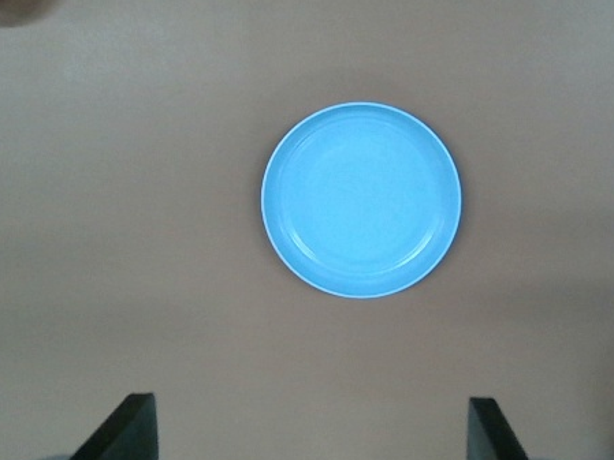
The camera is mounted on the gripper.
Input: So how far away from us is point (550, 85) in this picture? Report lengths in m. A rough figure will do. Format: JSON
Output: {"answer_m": 0.49}
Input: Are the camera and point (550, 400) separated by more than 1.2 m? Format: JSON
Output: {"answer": false}
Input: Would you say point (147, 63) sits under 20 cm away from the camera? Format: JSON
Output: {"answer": false}
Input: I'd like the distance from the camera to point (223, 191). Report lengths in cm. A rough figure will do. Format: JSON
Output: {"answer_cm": 56}
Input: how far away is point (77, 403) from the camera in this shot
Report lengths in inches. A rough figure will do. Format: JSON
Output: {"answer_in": 25}
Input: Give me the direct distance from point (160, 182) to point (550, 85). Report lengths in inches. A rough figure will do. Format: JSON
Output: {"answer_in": 16}
